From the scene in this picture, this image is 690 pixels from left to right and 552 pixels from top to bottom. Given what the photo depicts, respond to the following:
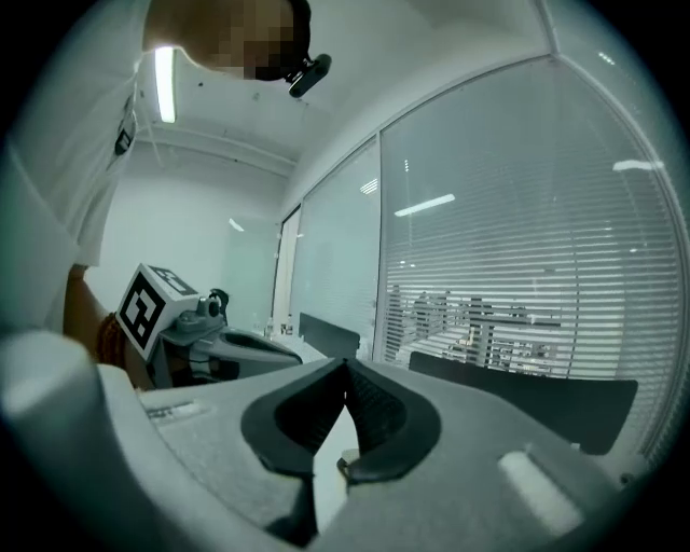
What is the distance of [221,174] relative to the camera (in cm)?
215.9

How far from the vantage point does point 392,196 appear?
819mm

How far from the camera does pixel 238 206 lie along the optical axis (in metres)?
2.356

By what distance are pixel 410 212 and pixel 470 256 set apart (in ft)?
1.158

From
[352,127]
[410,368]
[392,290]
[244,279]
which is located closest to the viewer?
[410,368]

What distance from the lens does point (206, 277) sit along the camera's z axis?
203.2 cm

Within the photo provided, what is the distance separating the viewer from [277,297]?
7.851ft

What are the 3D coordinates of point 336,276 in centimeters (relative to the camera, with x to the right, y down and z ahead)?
(-7.4, 0.5, 113.5)

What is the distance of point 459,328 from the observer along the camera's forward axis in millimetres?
498

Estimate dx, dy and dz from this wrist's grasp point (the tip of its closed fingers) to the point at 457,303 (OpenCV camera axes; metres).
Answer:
(0.406, 0.047, 0.413)

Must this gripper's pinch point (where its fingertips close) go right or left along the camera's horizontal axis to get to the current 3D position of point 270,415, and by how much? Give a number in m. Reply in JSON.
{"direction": "left", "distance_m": 0.020}

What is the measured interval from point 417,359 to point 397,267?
411 millimetres

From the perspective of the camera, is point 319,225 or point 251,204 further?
point 251,204

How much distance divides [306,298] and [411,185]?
1214 millimetres

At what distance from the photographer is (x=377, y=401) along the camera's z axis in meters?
0.066

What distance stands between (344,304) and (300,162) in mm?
2655

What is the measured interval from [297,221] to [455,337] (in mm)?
2183

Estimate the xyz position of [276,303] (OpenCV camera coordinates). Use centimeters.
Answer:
(-110.9, 43.3, 240.3)

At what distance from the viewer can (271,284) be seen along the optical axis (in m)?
2.571

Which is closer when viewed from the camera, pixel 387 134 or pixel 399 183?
pixel 399 183

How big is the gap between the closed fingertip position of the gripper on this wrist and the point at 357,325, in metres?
0.831

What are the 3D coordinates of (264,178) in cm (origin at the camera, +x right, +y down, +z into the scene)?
(-157.4, -185.4, 262.4)

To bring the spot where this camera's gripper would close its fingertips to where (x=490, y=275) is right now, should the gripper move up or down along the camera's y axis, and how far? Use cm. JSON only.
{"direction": "up", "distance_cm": 5.4}

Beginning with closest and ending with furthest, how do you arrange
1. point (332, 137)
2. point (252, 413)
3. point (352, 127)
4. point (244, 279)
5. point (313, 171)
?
point (252, 413), point (352, 127), point (332, 137), point (313, 171), point (244, 279)

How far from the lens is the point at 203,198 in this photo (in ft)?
6.561

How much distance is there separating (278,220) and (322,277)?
205.8cm

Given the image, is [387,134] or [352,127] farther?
[352,127]
